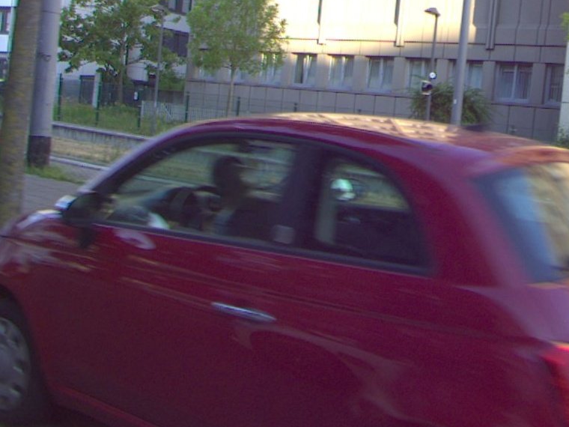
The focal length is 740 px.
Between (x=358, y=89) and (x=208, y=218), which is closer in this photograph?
(x=208, y=218)

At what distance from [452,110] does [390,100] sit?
6.82 meters

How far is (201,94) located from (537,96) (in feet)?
62.1

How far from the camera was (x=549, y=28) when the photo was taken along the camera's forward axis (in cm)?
2653

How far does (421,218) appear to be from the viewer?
221cm

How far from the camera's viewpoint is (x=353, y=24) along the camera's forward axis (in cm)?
3300

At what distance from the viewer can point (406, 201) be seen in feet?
7.69

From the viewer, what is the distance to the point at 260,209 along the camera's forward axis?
10.1 feet

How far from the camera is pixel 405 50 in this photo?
31077 millimetres

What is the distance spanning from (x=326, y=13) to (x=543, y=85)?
11374 mm

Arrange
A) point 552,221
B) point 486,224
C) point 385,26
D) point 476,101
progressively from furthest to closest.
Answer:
point 385,26 > point 476,101 > point 552,221 > point 486,224

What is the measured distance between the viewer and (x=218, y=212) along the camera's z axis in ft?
9.74

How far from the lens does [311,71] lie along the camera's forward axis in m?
35.4

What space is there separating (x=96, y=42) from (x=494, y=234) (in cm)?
4100

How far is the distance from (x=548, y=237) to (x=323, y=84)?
3249cm

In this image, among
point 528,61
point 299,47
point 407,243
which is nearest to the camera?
point 407,243

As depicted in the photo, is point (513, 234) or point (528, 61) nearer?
point (513, 234)

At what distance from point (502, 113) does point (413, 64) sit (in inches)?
203

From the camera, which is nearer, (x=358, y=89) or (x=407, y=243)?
(x=407, y=243)

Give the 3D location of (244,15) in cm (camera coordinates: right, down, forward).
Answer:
(-148, -739, 2900)

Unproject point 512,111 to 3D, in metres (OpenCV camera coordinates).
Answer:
(8.89, -3.80, 27.74)

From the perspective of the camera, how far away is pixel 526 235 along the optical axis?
2.19 m

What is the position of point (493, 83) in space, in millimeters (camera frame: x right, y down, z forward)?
(8287, -4964, 28332)
